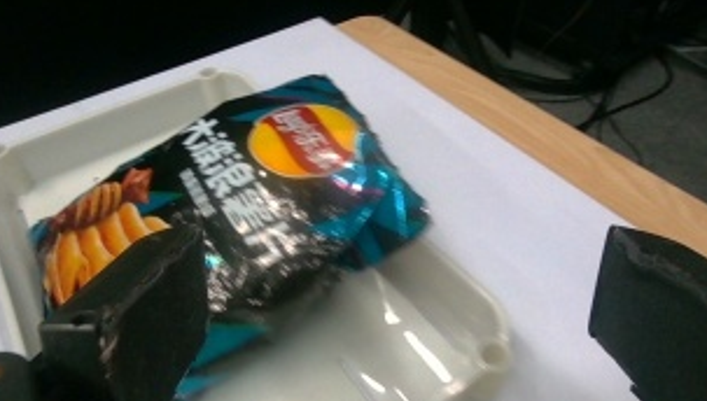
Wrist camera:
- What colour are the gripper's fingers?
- The gripper's fingers are black.
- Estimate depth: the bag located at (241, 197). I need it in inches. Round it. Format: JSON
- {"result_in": 10}
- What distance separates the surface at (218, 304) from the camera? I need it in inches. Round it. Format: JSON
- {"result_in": 9}
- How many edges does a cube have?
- A cube has 12 edges.
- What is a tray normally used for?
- A tray is normally used for holding or carrying items.
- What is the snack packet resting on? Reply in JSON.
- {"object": "snack packet", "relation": "on", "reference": "tray"}
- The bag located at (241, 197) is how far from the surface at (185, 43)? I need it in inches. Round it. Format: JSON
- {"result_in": 38}
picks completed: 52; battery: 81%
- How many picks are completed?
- 52 picks
